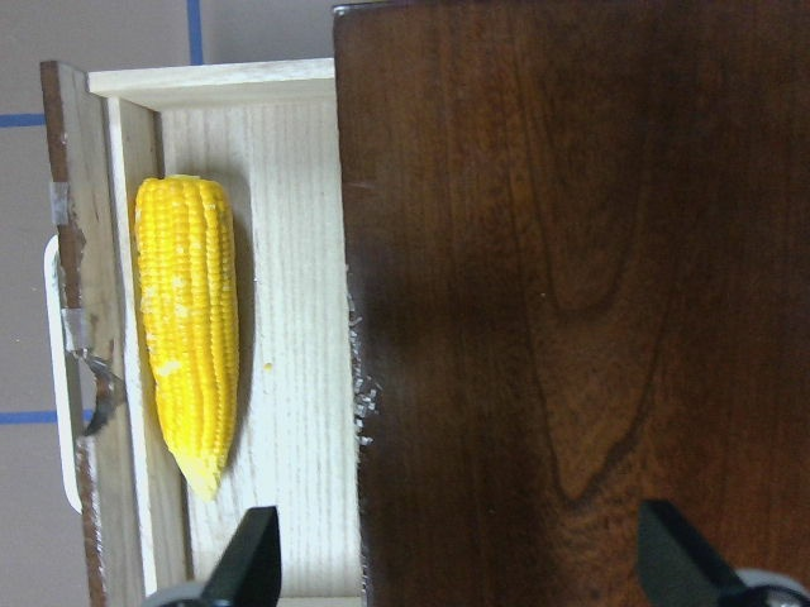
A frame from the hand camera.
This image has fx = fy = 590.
**Distance and direction, both horizontal and vertical, from the gripper's aim to the corn @ (184, 221)?**
5.4 inches left / 3.3 inches up

**What's the along-axis gap between the gripper tips and the corn @ (184, 221)?**
6.8 inches

